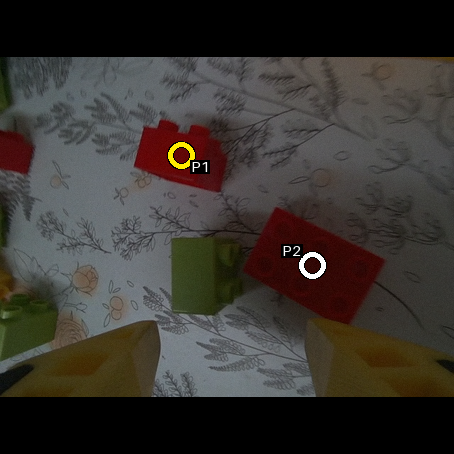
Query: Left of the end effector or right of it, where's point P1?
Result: Left
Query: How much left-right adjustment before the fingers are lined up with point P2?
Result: 3.2 cm to the right
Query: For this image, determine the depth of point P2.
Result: 11.0 cm
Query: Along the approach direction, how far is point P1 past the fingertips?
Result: 4.9 cm
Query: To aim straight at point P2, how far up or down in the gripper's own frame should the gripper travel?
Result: 1.1 cm up
